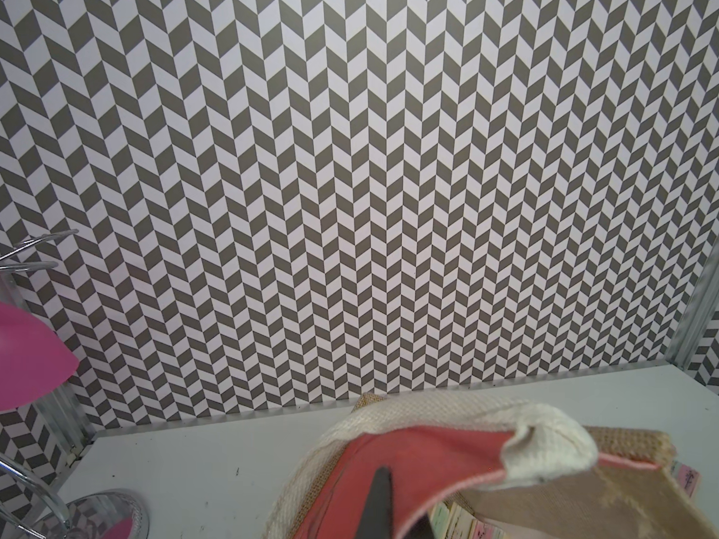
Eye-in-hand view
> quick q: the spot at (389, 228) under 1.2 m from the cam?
Yes
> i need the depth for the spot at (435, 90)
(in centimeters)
It's about 43.5 cm away.
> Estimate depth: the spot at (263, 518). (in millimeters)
Its depth is about 400 mm.
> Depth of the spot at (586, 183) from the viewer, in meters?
The depth is 0.503 m.
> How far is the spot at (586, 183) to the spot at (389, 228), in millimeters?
Just about 321 mm.
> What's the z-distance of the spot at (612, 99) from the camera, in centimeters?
That's 46.3 cm.
